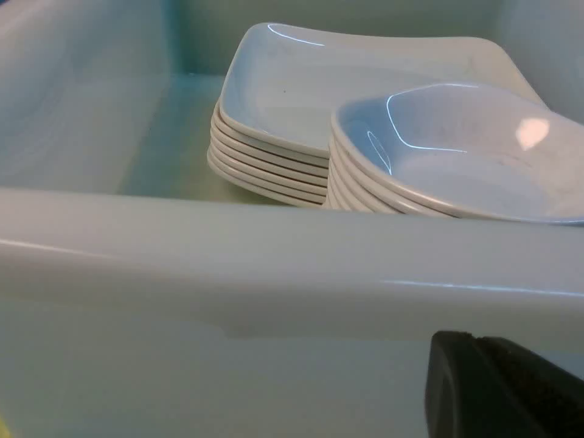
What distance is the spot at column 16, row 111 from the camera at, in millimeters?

252 millimeters

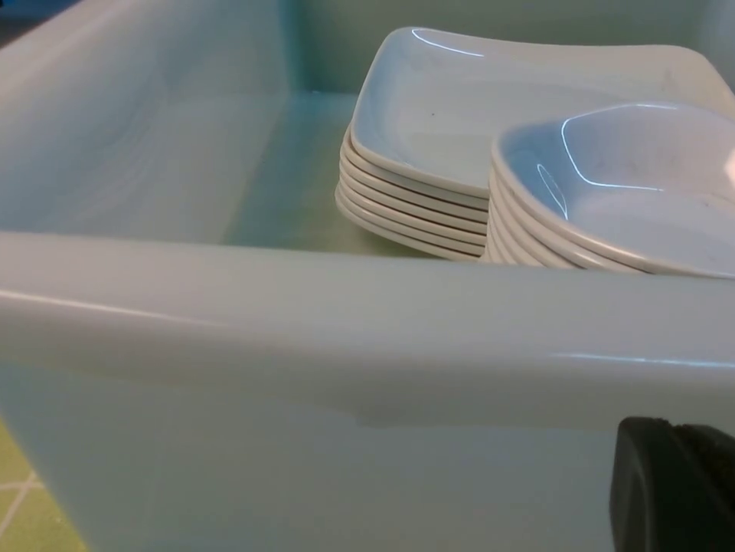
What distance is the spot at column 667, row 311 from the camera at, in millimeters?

125 millimeters

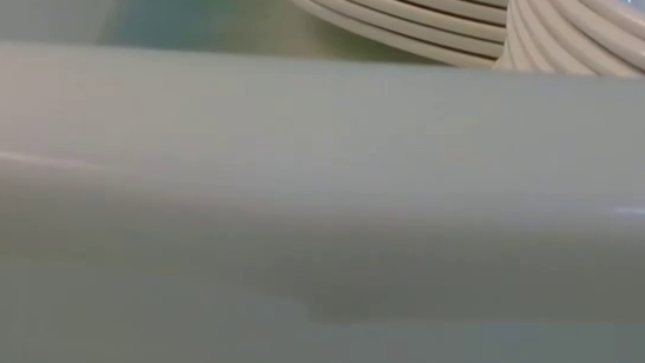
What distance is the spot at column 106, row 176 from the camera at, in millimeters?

125 millimeters

